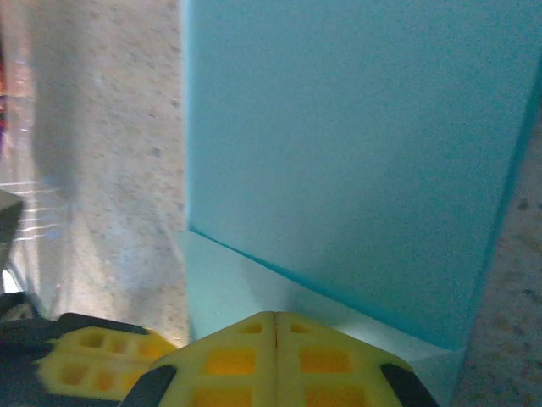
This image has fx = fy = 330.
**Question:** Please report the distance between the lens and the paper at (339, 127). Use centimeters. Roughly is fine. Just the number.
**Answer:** 8

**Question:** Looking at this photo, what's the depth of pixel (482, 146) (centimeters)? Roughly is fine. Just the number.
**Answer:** 6

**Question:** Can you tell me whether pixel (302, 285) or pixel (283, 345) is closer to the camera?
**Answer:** pixel (283, 345)

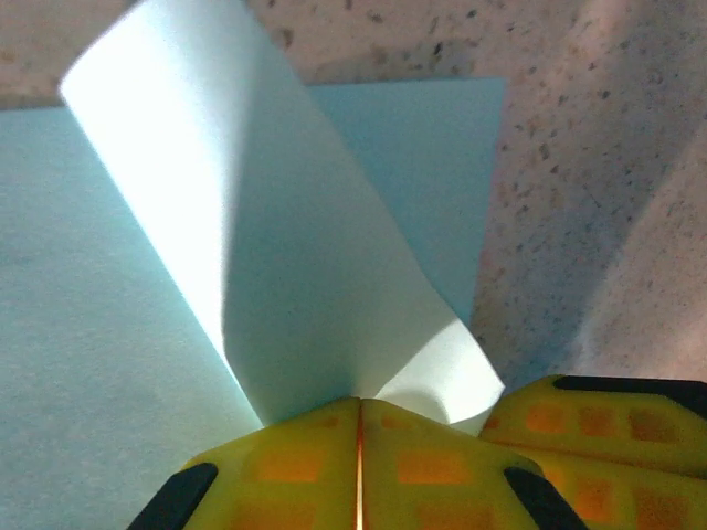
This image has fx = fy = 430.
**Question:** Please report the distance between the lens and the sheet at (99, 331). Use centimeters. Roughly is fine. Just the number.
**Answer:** 6

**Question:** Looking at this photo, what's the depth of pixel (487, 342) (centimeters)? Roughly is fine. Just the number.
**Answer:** 12

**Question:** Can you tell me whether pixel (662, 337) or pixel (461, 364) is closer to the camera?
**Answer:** pixel (461, 364)

